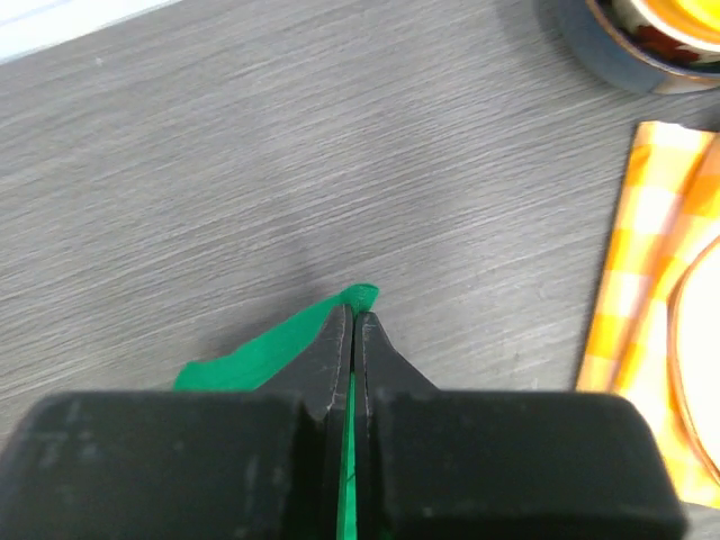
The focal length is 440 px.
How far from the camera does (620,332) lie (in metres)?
0.255

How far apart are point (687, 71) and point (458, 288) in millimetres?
158

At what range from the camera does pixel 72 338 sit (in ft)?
0.935

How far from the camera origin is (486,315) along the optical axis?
0.276 metres

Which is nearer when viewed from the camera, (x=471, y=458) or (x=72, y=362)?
(x=471, y=458)

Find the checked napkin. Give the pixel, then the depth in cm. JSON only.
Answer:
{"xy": [664, 281], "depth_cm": 24.4}

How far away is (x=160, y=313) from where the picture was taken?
0.283 m

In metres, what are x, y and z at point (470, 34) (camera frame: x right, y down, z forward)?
(0.069, -0.149, 0.277)

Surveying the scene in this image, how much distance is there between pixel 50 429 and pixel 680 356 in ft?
0.945

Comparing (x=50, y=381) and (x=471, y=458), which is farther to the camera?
(x=50, y=381)

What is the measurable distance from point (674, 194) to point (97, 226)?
0.358 m

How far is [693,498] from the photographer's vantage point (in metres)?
0.247

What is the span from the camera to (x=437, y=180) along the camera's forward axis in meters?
0.277

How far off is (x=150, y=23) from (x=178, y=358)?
219mm

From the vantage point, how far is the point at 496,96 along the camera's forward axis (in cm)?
27.6

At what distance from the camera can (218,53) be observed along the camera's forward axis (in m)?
0.282

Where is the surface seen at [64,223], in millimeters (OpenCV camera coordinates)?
(-194, -30, 285)
